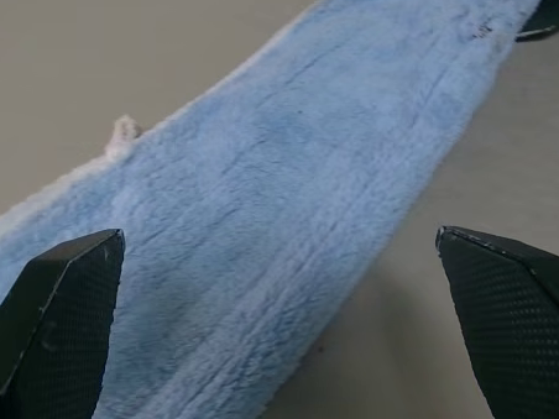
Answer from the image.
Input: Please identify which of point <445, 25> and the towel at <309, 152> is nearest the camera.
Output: The nearer one is the towel at <309, 152>.
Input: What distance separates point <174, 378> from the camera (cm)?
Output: That's 12.7 cm.
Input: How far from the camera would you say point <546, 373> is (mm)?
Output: Depth: 74 mm.
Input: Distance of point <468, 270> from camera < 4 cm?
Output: nope
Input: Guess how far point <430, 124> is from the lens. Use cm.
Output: Around 20.4 cm.
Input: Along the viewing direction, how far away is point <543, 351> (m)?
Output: It's roughly 0.074 m from the lens.
